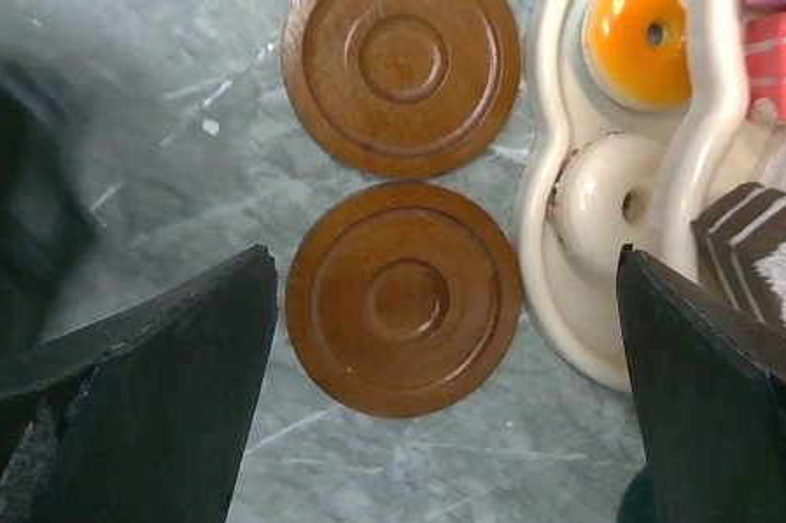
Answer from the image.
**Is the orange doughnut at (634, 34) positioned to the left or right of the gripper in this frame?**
It's right for the orange doughnut at (634, 34).

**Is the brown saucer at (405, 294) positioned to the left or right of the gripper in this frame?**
It's left for the brown saucer at (405, 294).

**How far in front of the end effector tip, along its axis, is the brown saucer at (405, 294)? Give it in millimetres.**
Roughly 81mm ahead of the tips.

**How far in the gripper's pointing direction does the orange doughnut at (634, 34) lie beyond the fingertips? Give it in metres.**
About 0.170m, forward only.

